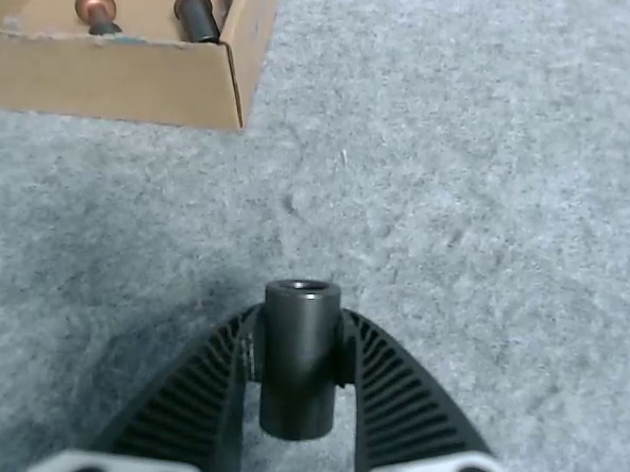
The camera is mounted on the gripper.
Which of the dark sleeve @ <298, 389> and the point at <203, 229> is at the front, depth-wise?
(A) the point at <203, 229>
(B) the dark sleeve @ <298, 389>
=> B
Checking: how far is the point at <289, 384> from my camera right now?
(A) 0.464m
(B) 0.924m
(C) 0.117m
(D) 0.233m
=> C
Compute the depth of the point at <463, 399> in camera coordinates.
(A) 0.168m
(B) 0.304m
=> A
Seen from the camera, which is farther off, the point at <480, 349> or the point at <78, 213>?
(A) the point at <78, 213>
(B) the point at <480, 349>
=> A
For this image, determine the depth of the point at <69, 114>.
(A) 0.052m
(B) 0.111m
(C) 0.238m
(D) 0.511m
=> C
